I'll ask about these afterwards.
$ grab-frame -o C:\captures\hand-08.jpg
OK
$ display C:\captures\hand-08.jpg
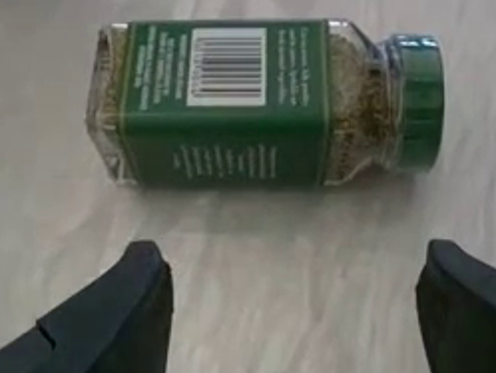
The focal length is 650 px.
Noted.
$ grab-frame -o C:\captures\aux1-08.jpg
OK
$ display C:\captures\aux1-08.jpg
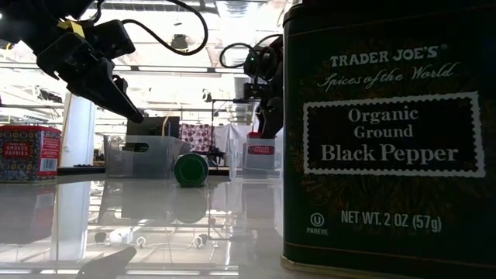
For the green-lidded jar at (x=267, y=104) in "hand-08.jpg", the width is 2.1 inches.
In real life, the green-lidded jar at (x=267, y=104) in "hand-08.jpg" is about 4.2 inches long.
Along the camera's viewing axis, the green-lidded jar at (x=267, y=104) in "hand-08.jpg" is 7.5 inches out.
